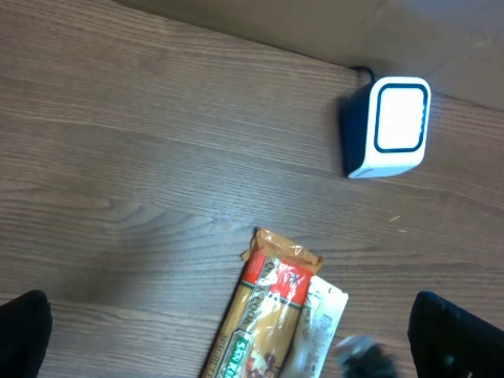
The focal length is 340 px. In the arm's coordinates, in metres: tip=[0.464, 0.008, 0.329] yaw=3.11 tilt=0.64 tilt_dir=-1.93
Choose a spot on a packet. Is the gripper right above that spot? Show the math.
Packet: at (248, 353)
Spot straight below the gripper: (159, 256)
Error right in the image ≈ 0.105 m
Error up in the image ≈ -0.110 m
Image right, in the arm's axes = (cos(yaw), sin(yaw)) = (cos(3.11), sin(3.11)) = (-1.000, 0.032)
Image up, in the arm's axes = (-sin(yaw), cos(yaw)) = (-0.032, -1.000)
Move = error right × image right + error up × image up = 0.105 × (-1.000, 0.032) + (-0.110) × (-0.032, -1.000) = (-0.101, 0.113) m
Goal = tip + move = (0.464, 0.008) + (-0.101, 0.113) = (0.363, 0.121) m
Distance to move = √((-0.101)² + 0.113²) = 0.152 m
Lined up (within 0.02 m)? 0.152 ≥ 0.02, so no
